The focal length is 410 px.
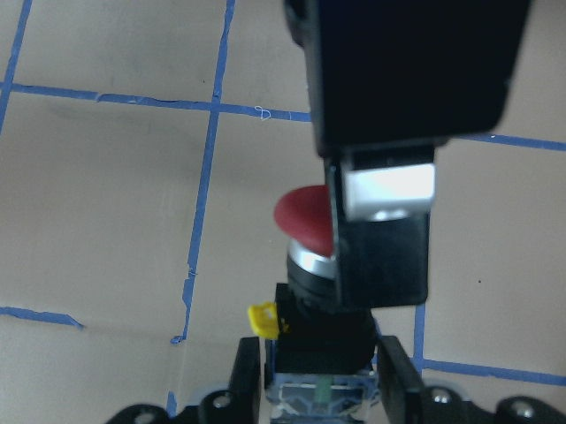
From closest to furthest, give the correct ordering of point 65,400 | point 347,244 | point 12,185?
point 347,244 < point 65,400 < point 12,185

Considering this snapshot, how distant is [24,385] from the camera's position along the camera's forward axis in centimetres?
40.9

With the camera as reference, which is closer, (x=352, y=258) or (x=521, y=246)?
(x=352, y=258)

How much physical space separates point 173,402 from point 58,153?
0.292 meters

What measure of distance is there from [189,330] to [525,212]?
37.3cm

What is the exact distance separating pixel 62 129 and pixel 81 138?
0.081ft

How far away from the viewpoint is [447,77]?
0.085 m

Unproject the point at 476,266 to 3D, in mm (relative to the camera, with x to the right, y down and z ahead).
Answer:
(198, 55, 427)

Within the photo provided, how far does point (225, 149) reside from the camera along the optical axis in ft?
1.475

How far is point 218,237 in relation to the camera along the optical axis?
1.422 ft

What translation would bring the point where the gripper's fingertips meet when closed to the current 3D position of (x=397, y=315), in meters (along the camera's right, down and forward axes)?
(0.102, 0.047, 0.259)

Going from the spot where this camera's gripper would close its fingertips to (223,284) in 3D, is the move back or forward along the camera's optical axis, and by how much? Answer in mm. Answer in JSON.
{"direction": "forward", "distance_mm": 265}

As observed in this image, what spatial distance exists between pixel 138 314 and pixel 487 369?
35.6 cm

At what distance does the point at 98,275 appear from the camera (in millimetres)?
427

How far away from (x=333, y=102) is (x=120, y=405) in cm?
41.9

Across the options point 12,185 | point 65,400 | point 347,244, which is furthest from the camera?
point 12,185

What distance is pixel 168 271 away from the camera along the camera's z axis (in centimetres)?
42.8

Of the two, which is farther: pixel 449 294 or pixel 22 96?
pixel 22 96

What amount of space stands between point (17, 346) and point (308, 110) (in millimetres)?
391

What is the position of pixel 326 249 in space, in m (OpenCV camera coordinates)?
(0.012, 0.010, 0.118)

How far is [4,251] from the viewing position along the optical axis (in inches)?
17.00

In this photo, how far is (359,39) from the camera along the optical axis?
0.082 m

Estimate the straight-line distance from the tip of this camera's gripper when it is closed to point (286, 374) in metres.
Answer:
0.027

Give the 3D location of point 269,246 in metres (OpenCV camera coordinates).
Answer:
(-0.017, 0.035, 0.431)

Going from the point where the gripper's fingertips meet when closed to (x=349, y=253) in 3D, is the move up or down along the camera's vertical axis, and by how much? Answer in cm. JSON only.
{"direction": "up", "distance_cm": 4.7}

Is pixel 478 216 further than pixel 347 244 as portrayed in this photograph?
Yes

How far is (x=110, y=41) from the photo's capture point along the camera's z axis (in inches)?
18.58
